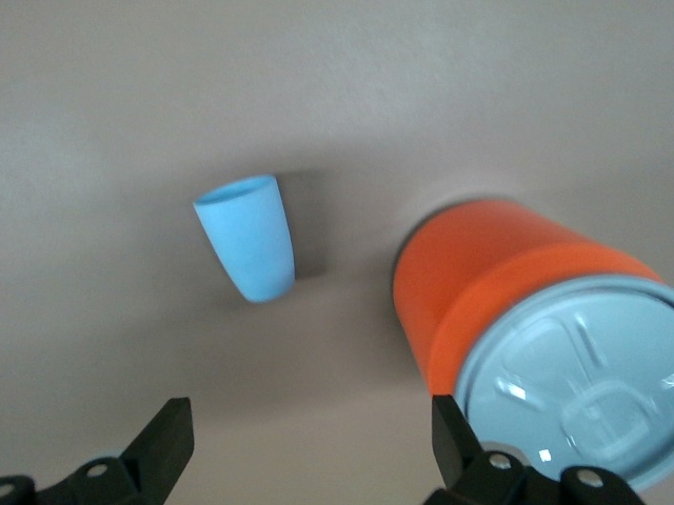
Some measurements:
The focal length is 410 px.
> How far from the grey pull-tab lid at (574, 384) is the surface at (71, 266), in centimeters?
47.3 centimeters
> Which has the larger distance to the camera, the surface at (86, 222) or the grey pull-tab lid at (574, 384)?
The surface at (86, 222)
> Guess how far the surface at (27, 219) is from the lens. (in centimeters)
41.5 centimeters
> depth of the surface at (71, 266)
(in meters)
0.432 meters
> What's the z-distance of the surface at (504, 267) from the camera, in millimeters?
262 millimeters
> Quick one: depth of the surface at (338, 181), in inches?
16.2 inches
